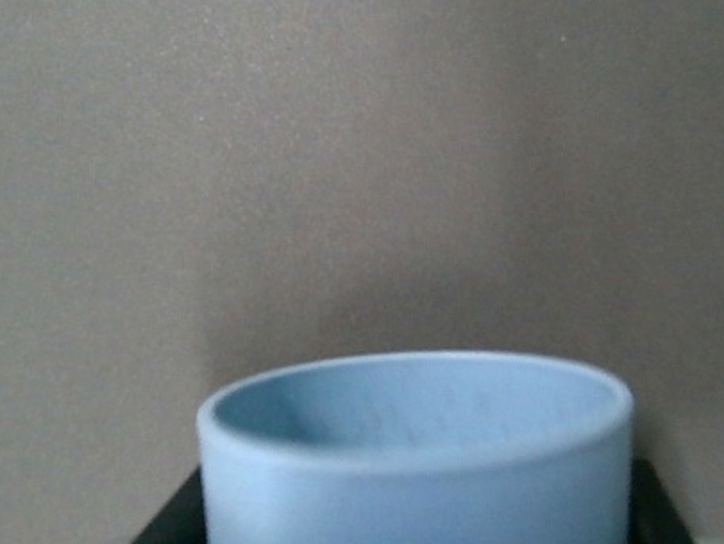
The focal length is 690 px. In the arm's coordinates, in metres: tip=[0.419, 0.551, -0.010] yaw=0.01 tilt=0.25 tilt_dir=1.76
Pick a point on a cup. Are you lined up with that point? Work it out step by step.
Cup: pixel (419, 530)
Spot straight below the gripper: (413, 496)
Offset right in the image ≈ 0.008 m
Offset up in the image ≈ 0.009 m (measured parallel to the ground, though from here the point appears below the landing spot)
Image right, in the arm's axes = (cos(yaw), sin(yaw)) = (cos(0.01), sin(0.01)) = (1.000, 0.010)
Image up, in the arm's axes = (-sin(yaw), cos(yaw)) = (-0.010, 1.000)
Move = offset right · image right + offset up · image up = 0.008 · (1.000, 0.010) + 0.009 · (-0.010, 1.000) = (0.008, 0.009) m
Goal = tip + move = (0.419, 0.551) + (0.008, 0.009) = (0.427, 0.560) m
Length of the move = √(0.008² + 0.009²) = 0.012 m
Lined up (within 0.02 m)? 0.012 < 0.02, so yes
